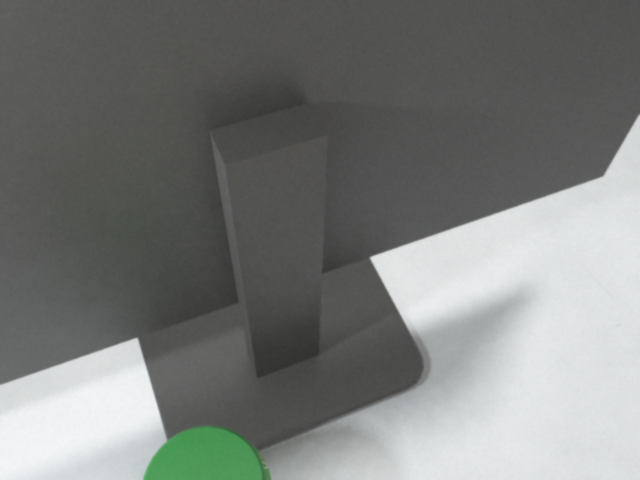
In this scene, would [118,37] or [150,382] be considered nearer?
[118,37]

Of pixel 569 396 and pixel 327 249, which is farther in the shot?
pixel 569 396

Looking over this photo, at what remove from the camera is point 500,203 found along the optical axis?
53.5cm

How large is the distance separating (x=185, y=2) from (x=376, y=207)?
0.733ft

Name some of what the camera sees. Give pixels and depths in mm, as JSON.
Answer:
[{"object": "monitor", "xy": [227, 179], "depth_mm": 337}]

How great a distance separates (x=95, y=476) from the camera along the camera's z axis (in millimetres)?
515

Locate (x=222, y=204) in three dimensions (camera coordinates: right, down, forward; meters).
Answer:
(-0.057, -0.021, 0.392)

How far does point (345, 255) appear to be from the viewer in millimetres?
502

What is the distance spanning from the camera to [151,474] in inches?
15.91

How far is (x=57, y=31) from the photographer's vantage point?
0.27 meters

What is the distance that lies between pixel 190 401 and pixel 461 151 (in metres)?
0.29

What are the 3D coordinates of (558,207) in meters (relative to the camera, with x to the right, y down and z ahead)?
(0.240, -0.033, 0.670)

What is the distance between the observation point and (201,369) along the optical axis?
555 millimetres

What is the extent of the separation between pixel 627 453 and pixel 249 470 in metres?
0.32

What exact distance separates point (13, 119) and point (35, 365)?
0.727 feet

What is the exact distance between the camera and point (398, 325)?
0.58m

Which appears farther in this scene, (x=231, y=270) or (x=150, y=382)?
(x=150, y=382)

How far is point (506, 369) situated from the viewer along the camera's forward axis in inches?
22.49
